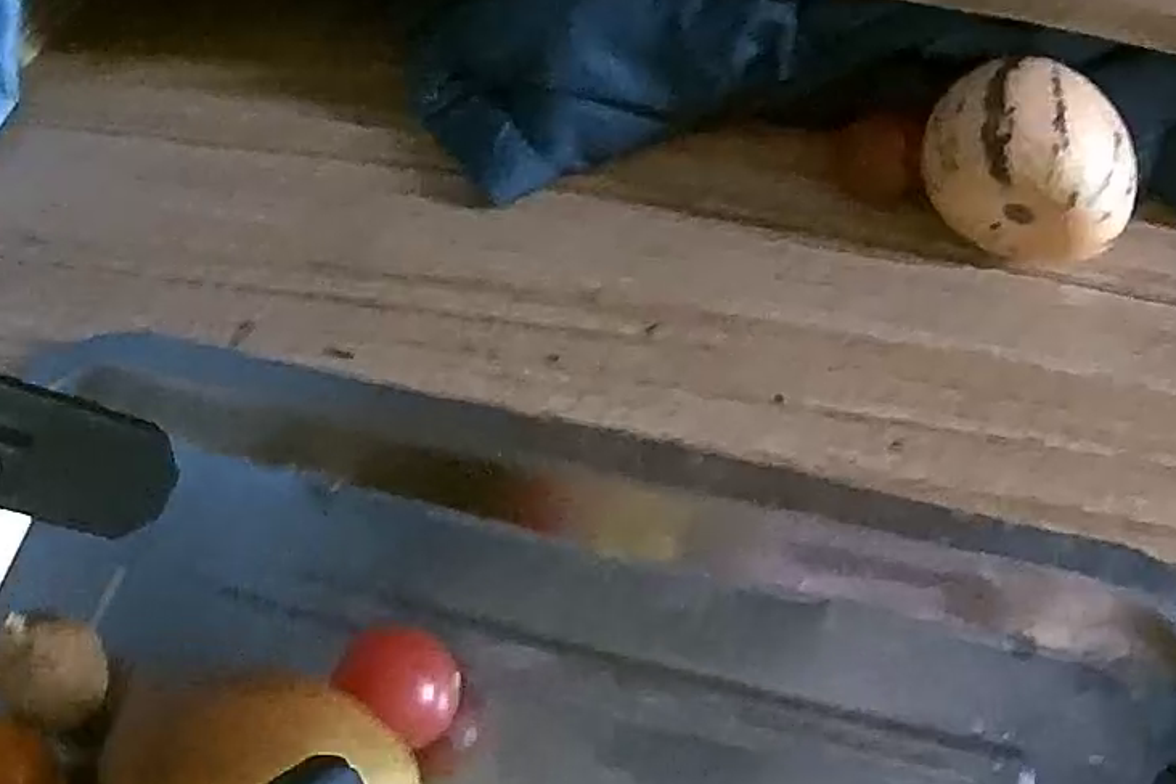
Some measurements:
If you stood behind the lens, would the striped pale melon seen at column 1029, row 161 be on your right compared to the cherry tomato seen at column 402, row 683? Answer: Yes.
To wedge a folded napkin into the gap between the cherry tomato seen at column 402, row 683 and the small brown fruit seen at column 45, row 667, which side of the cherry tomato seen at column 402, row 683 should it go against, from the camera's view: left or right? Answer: Left.
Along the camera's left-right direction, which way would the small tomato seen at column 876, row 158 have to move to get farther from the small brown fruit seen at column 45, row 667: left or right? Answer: Right.
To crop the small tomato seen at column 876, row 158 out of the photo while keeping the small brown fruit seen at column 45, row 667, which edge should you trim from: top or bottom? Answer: Top.
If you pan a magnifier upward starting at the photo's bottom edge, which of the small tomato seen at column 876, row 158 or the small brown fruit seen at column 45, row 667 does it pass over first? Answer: The small brown fruit.
